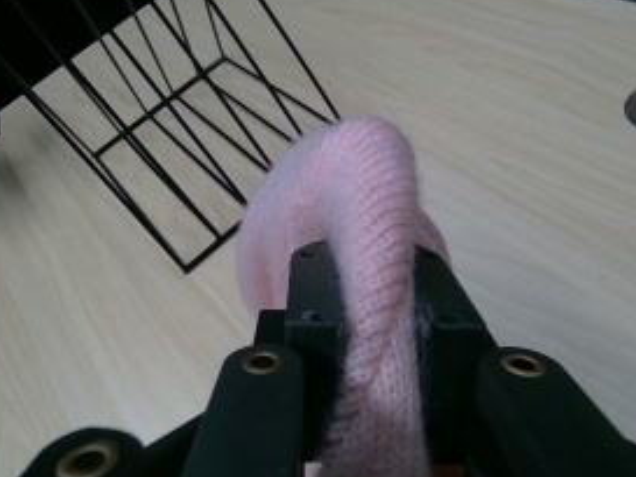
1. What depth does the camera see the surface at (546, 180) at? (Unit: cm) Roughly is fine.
32
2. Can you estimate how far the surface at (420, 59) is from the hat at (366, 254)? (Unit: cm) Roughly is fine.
37
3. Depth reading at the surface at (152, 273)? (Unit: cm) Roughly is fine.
37
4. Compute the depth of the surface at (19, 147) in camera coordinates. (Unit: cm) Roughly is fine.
51
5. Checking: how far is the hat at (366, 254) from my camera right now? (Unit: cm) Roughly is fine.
9
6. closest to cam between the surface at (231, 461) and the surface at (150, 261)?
surface at (231, 461)
